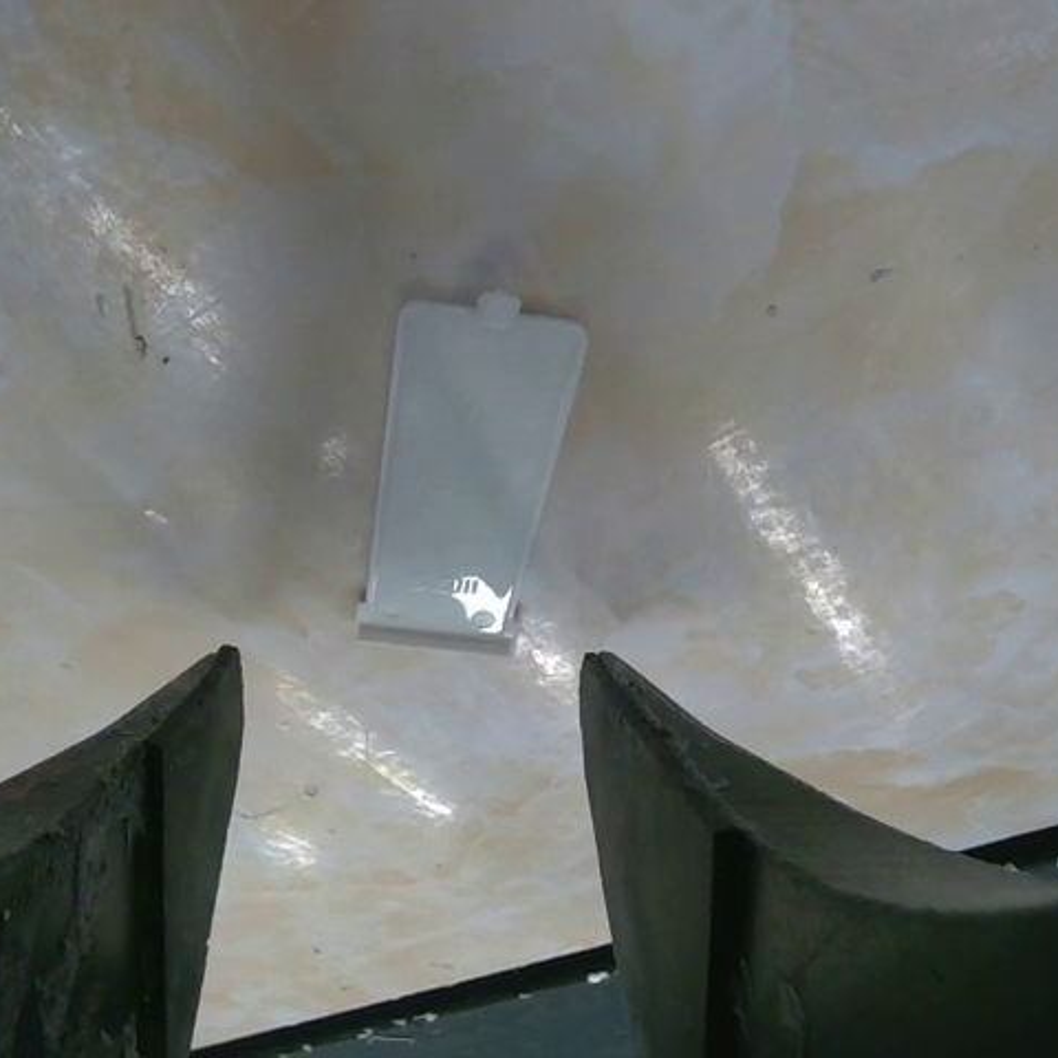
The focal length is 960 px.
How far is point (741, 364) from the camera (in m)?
0.123
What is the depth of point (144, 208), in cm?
11.1
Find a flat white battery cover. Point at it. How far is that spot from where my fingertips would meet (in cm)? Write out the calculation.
Where the fingertips would meet: pixel (409, 667), depth: about 14.9 cm
Flat white battery cover: pixel (477, 472), depth: about 13.6 cm
Ahead = object depth - fingertip depth = 13.6 - 14.9 = -1.3 cm
Right of the fingertips: about 1.0 cm
Down from the fingertips: about -2.9 cm
Distance = sqrt(ahead^2 + right^2 + down^2) = sqrt((-1.3)^2 + 1.0^2 + (-2.9)^2) = 3.3 cm
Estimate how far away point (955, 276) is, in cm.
11.3
